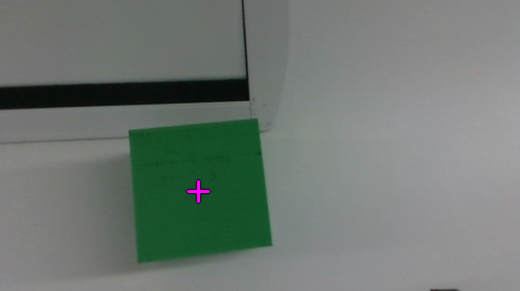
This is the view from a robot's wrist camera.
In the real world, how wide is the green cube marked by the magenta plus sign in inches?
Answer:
2
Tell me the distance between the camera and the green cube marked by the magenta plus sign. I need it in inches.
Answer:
8
